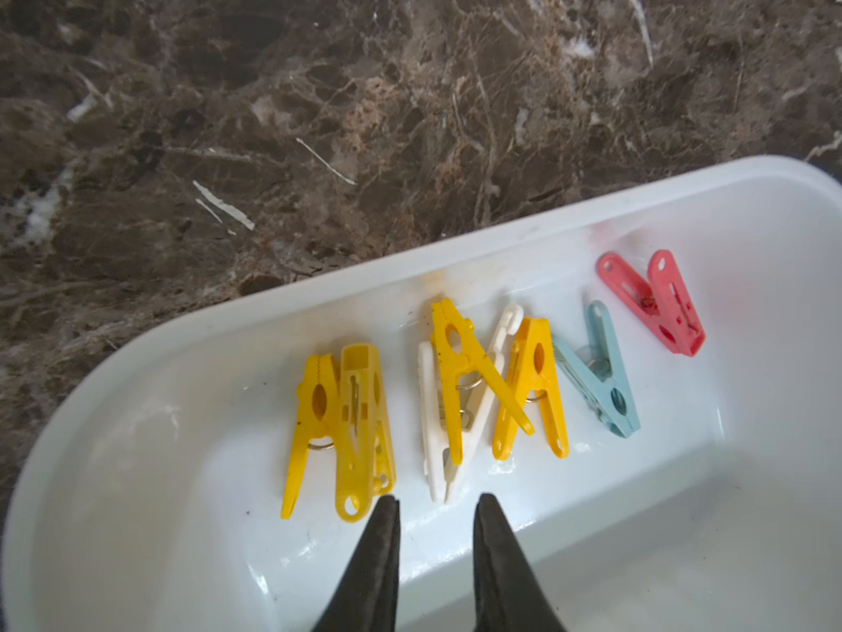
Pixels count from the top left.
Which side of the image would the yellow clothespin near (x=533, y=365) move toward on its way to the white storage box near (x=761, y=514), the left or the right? right
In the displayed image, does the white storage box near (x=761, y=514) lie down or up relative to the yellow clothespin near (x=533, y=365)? down
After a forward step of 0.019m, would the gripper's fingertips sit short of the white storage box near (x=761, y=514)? Yes.
